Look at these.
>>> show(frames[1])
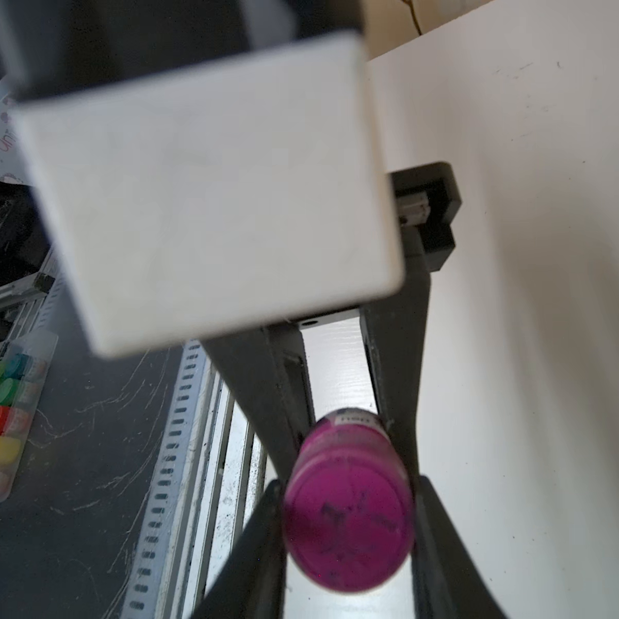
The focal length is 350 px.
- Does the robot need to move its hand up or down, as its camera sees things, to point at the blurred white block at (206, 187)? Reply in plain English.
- To line up on the blurred white block at (206, 187), the camera view shows the gripper should go up.
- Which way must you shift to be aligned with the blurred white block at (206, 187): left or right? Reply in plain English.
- In this image, the blurred white block at (206, 187) sits on the gripper's left.
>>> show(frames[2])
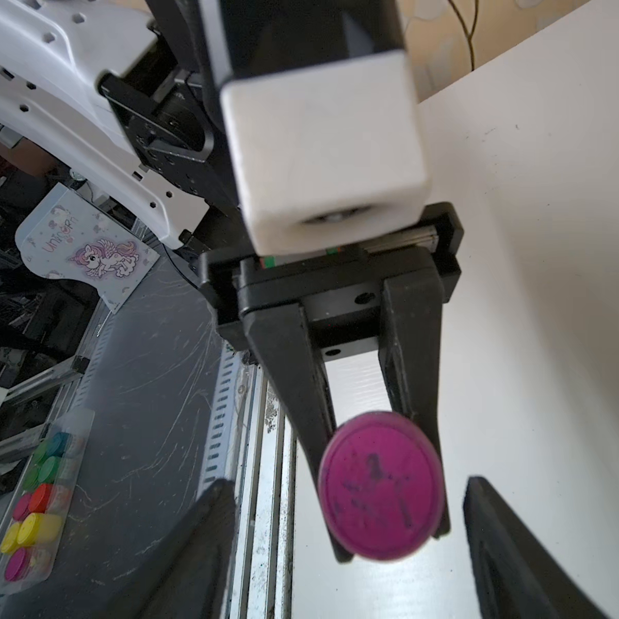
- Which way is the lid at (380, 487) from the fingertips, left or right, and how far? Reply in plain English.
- The lateral shift required before the jaws line up with the lid at (380, 487) is 0.9 centimetres right.
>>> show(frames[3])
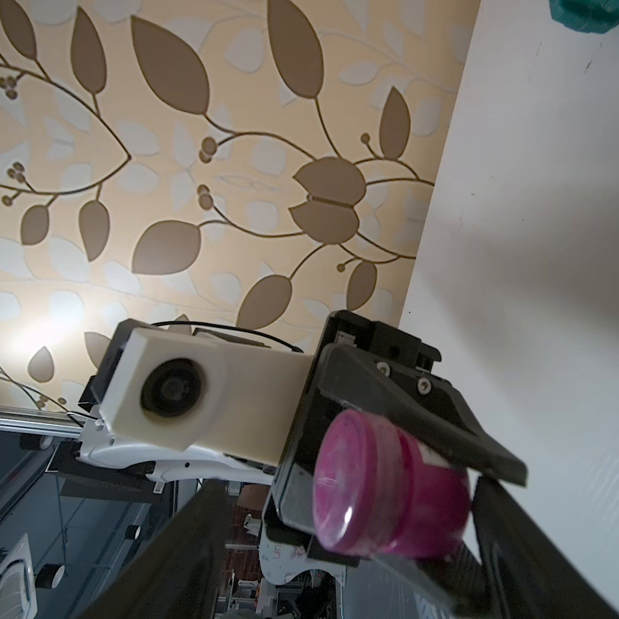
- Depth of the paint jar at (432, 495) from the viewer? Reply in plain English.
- Relative to the camera, the paint jar at (432, 495) sits at a depth of 9.2 centimetres.
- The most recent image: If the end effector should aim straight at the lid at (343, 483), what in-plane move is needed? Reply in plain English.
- To aim the arm at the lid at (343, 483), jog it 0.0 centimetres left and 0.4 centimetres up.
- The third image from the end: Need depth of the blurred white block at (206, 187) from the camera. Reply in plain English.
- From where the picture was taken, the blurred white block at (206, 187) is about 4.1 centimetres away.
